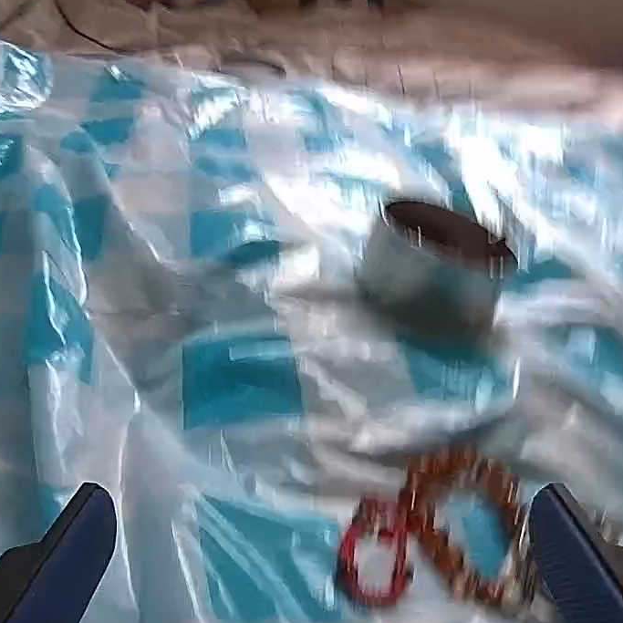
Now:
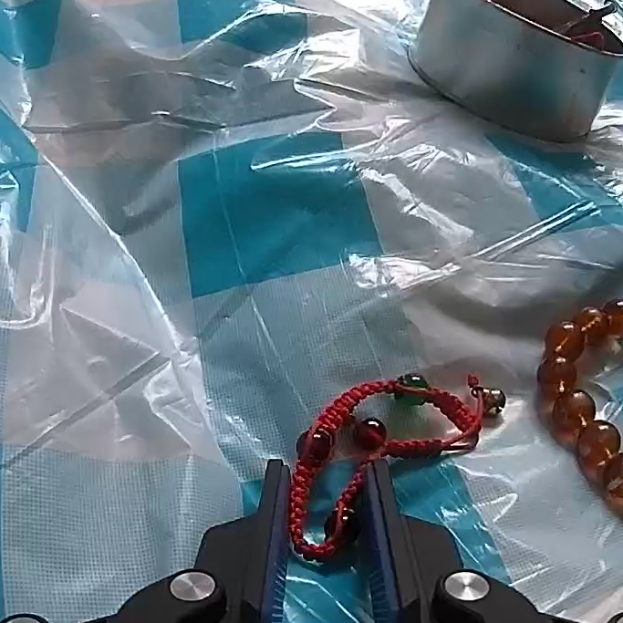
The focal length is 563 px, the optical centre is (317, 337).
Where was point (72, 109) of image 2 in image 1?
[113, 298]
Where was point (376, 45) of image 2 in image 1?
[330, 262]
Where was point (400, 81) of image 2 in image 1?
[342, 294]
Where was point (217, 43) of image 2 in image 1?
[214, 262]
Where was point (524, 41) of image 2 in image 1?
[433, 271]
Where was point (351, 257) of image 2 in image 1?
[284, 417]
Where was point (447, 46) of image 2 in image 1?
[377, 271]
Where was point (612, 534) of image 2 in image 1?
[434, 594]
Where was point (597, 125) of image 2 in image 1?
[495, 320]
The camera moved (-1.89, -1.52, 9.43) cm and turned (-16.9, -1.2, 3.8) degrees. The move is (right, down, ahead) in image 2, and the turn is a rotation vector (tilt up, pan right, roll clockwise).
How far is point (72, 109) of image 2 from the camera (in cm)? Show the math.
Same point in image 1: (113, 298)
Lens distortion: too large to triangulate
Depth: about 17.3 cm
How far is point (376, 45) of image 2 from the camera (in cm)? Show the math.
Same point in image 1: (330, 262)
Lens distortion: too large to triangulate
Depth: about 23.0 cm
